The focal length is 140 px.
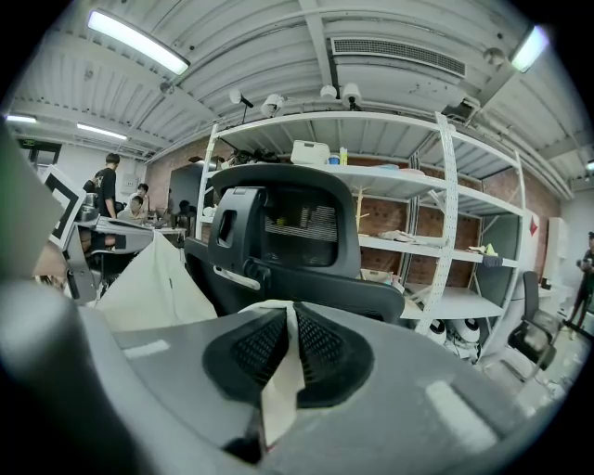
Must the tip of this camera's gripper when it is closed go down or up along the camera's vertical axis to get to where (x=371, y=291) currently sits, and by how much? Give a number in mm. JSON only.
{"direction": "down", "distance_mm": 21}

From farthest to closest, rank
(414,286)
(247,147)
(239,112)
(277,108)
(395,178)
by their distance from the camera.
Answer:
(239,112) → (247,147) → (414,286) → (277,108) → (395,178)

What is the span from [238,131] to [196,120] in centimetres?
200.8

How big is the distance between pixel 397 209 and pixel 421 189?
499 mm

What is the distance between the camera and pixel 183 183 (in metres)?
1.539

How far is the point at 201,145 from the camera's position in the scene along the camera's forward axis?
2.009 meters

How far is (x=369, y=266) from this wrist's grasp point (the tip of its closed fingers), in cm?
146.1

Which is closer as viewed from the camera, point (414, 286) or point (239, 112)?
point (414, 286)

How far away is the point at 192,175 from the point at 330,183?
1.985 metres

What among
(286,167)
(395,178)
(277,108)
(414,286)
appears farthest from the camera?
(414,286)

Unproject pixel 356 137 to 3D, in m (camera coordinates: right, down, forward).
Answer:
(0.525, -0.820, 0.980)

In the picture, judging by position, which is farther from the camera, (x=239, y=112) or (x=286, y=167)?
(x=239, y=112)

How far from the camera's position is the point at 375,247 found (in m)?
0.724

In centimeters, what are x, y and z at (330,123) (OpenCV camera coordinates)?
(27.2, -83.3, 86.5)

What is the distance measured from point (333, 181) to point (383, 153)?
1443mm

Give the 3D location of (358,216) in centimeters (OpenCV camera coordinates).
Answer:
(41.7, -12.0, 85.5)

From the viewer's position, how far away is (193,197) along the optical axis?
1473 millimetres

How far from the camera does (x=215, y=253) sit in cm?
17.4

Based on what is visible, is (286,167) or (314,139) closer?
(286,167)

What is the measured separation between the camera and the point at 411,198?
42.80 inches

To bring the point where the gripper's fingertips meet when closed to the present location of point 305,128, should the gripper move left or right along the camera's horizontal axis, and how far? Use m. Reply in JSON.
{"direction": "right", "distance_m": 0.099}

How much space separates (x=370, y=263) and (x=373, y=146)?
1.125 m

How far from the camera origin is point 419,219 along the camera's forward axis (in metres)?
1.121

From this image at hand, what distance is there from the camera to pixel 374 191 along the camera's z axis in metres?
1.092

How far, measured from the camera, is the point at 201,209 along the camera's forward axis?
1.160 m

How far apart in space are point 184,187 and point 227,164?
981mm

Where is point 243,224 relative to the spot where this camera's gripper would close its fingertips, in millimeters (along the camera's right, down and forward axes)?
(-55, -67, 59)
